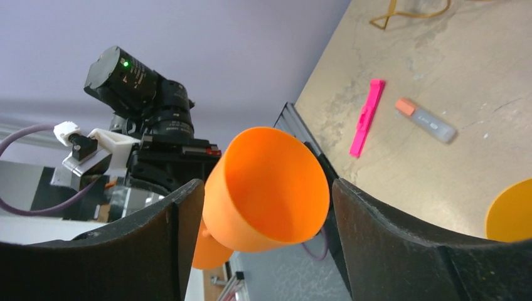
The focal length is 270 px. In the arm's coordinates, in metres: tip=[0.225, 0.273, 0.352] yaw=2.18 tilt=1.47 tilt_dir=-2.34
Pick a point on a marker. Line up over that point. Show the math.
Marker: pixel (438, 128)
Spot straight below the gripper: right of the image
Offset right in the image ~ -0.061 m
Offset up in the image ~ 0.163 m
Image right, in the arm's axes = (cos(yaw), sin(yaw)) = (cos(2.18), sin(2.18)) = (-0.572, 0.820)
Image up, in the arm's axes = (-sin(yaw), cos(yaw)) = (-0.820, -0.572)
Move = offset right * image right + offset up * image up = -0.061 * (-0.572, 0.820) + 0.163 * (-0.820, -0.572) = (-0.099, -0.143) m
Target = tip + move = (0.225, 0.273) + (-0.099, -0.143) = (0.126, 0.130) m
Length of the move = sqrt((-0.099)**2 + (-0.143)**2) = 0.174 m
Lined up before the move (within 0.02 m)? 0.174 >= 0.02, so no
